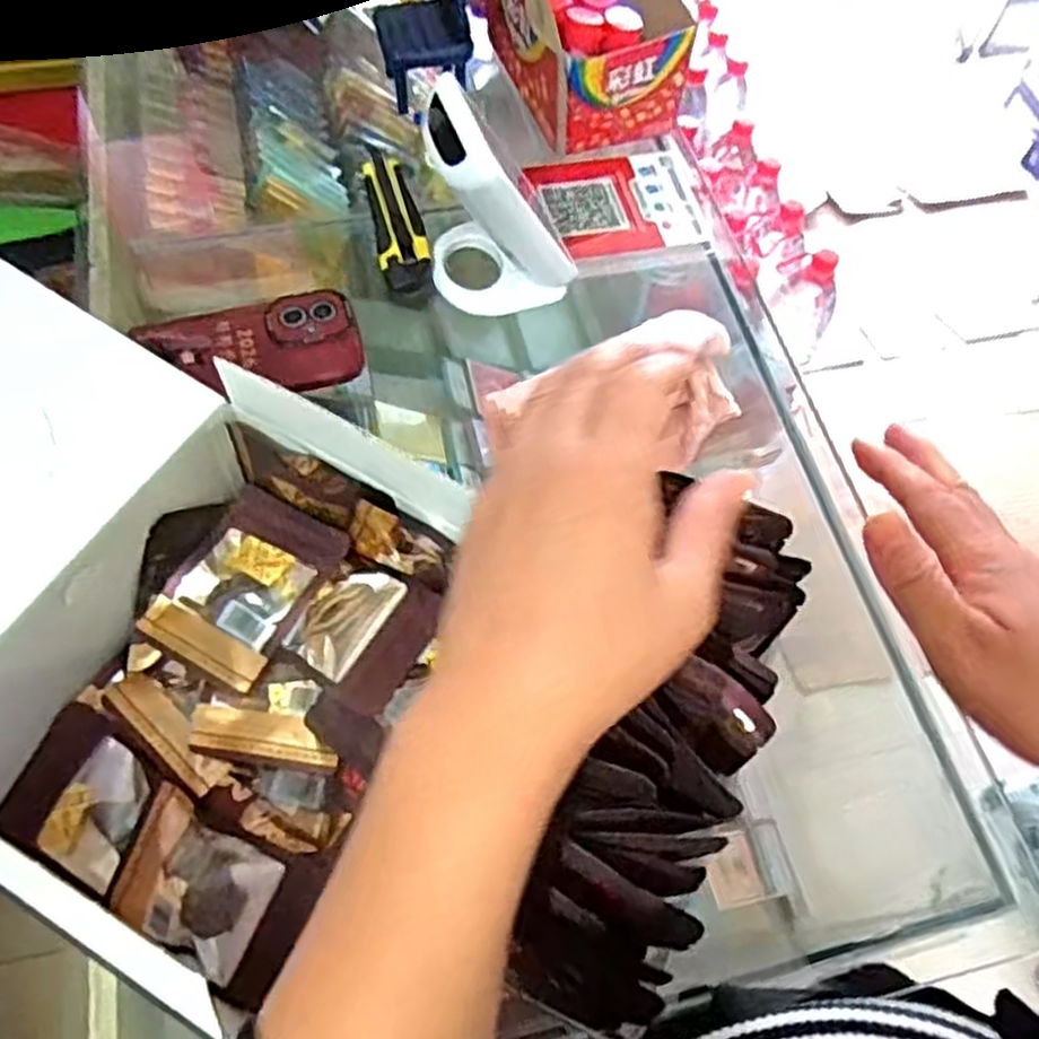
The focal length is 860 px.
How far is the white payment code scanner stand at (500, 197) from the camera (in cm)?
61.9
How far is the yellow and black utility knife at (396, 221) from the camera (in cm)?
68.0
